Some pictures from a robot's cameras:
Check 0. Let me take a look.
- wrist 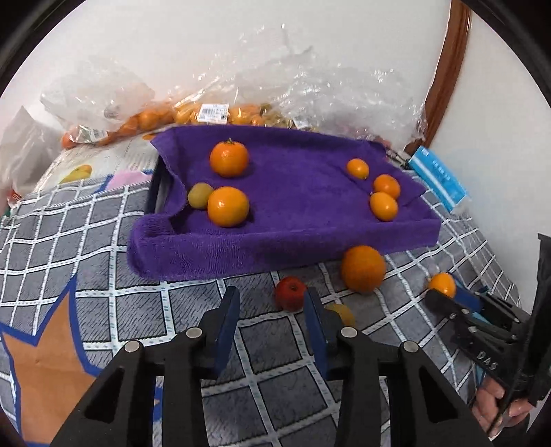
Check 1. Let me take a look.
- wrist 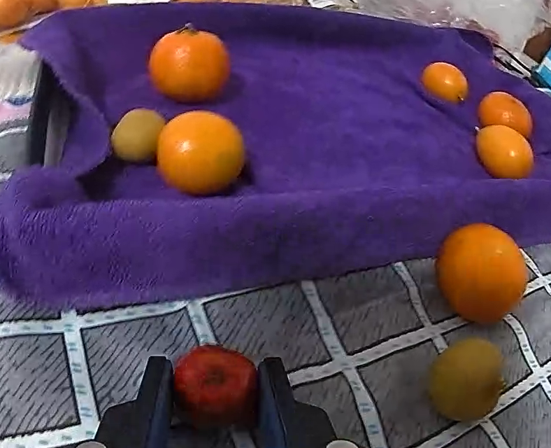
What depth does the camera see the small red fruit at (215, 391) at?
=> 0.10 meters
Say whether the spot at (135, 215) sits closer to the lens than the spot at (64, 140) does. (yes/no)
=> yes
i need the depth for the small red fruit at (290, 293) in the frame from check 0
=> 0.14 meters
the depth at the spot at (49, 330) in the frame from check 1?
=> 0.12 meters
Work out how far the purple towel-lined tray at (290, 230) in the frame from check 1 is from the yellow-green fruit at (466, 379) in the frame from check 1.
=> 0.07 meters
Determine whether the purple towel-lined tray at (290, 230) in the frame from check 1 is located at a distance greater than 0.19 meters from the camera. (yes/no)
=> no
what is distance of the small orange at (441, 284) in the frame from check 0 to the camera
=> 0.15 meters
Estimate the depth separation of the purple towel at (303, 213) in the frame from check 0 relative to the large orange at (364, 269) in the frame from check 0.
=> 0.06 meters
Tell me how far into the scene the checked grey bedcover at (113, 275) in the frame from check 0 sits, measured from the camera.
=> 0.13 meters
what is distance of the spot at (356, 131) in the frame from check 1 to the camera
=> 0.23 meters
